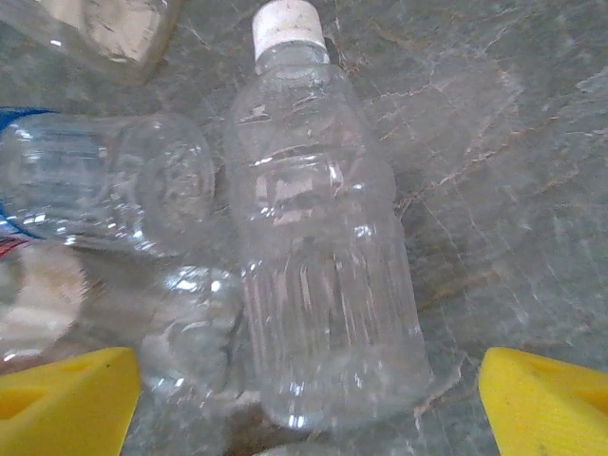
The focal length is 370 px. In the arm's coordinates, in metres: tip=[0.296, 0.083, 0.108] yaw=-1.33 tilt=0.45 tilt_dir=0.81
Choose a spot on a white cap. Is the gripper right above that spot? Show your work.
White cap: at (283, 21)
Spot straight below the gripper: (332, 324)
Error right in the picture ≈ -0.027 m
Error up in the picture ≈ 0.113 m
Picture right, in the arm's axes = (cos(yaw), sin(yaw)) = (cos(-1.33), sin(-1.33)) = (0.238, -0.971)
Picture up, in the arm's axes = (-sin(yaw), cos(yaw)) = (0.971, 0.238)
Move = error right × picture right + error up × picture up = -0.027 × (0.238, -0.971) + 0.113 × (0.971, 0.238) = (0.103, 0.053) m
New position = tip + move = (0.296, 0.083) + (0.103, 0.053) = (0.399, 0.136) m
Length of the move = √(0.103² + 0.053²) = 0.116 m
Lined up (within 0.02 m)? 0.116 ≥ 0.02, so no
